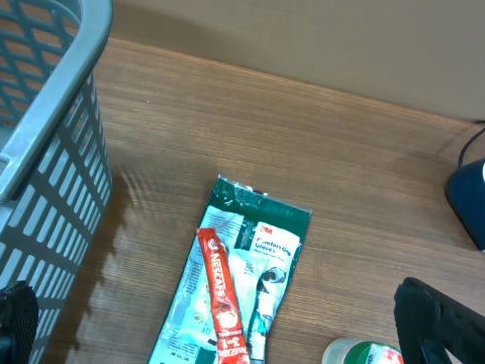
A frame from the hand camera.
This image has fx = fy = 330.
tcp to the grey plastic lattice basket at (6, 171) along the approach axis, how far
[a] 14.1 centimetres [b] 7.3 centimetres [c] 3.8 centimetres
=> b
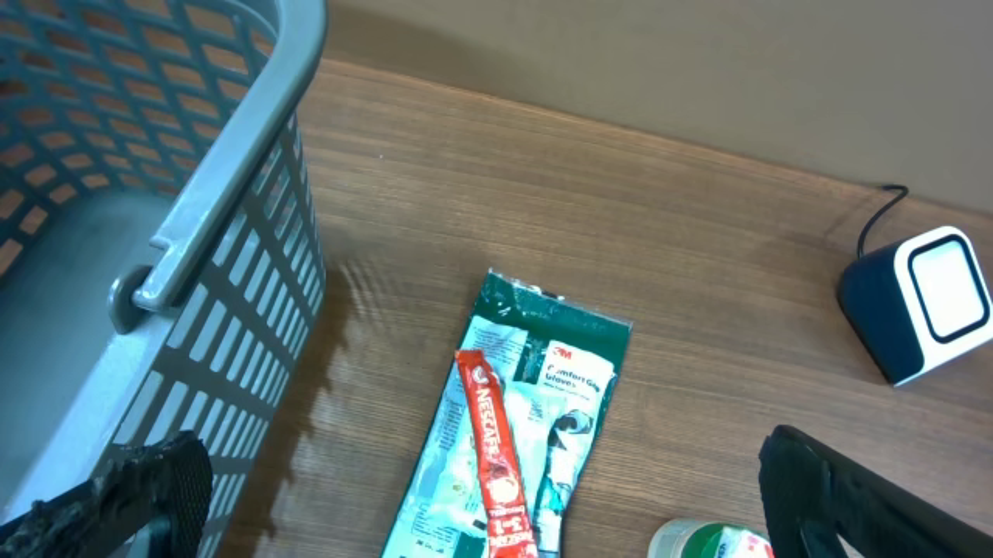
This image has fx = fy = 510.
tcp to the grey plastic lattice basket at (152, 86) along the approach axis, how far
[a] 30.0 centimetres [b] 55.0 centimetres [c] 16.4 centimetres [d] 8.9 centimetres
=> a
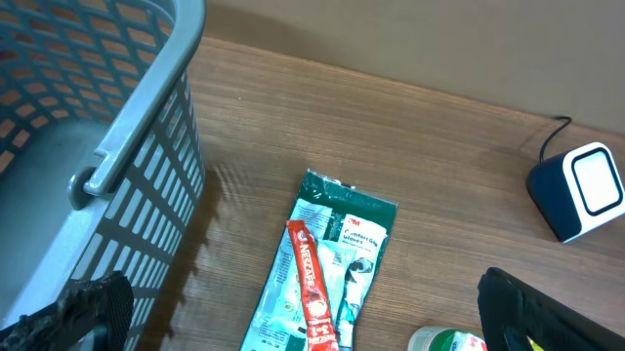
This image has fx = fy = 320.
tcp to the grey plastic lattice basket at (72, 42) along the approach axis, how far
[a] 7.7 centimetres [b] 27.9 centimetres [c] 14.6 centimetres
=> b
